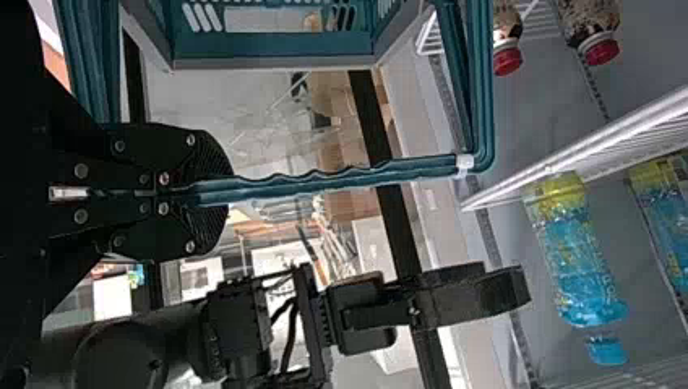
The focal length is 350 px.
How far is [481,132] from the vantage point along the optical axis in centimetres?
22.2

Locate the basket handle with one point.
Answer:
[323, 182]

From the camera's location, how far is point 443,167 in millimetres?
215

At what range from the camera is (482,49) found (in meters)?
0.21

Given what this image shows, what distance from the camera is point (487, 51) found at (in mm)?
213

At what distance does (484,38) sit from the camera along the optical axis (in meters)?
0.21

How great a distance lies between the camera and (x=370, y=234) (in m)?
1.11
